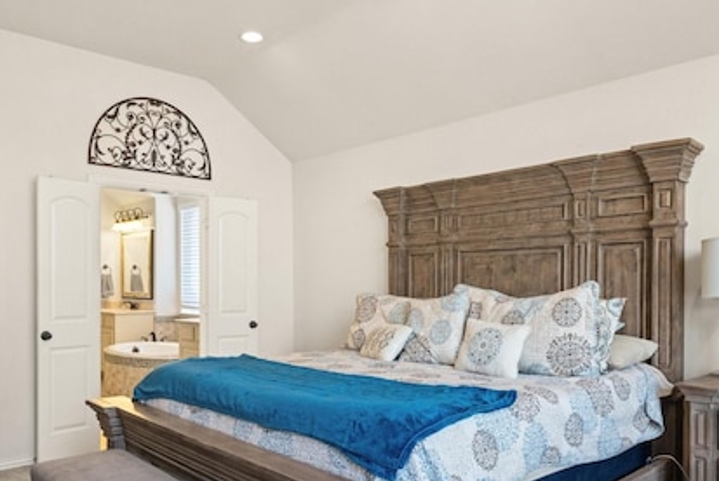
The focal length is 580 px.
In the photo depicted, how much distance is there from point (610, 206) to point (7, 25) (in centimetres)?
416

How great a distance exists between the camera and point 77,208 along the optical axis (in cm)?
428

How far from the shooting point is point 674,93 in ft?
11.0

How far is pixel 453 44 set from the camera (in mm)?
3804

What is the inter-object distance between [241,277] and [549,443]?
358 centimetres

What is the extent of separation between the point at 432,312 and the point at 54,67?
330cm

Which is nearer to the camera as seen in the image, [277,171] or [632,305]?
[632,305]

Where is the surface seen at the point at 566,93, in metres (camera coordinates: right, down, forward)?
(1.32, -0.92, 3.81)

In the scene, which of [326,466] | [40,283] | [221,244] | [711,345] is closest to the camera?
[326,466]

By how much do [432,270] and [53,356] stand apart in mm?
2843

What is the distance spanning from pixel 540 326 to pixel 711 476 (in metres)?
0.99

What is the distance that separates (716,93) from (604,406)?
1824mm

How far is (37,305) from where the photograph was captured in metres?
4.04

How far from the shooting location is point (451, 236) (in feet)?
14.0

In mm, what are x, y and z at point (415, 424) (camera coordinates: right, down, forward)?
(170, 565, 1735)

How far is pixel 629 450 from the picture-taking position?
2825mm

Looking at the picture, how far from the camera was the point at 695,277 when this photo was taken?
317 centimetres

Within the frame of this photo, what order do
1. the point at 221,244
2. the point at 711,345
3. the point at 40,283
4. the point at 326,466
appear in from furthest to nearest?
the point at 221,244
the point at 40,283
the point at 711,345
the point at 326,466

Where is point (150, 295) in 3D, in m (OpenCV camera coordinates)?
(-2.42, 0.65, 6.62)

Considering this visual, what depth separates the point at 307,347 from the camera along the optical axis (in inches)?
219

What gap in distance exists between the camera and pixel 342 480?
1744 mm

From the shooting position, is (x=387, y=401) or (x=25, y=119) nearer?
(x=387, y=401)
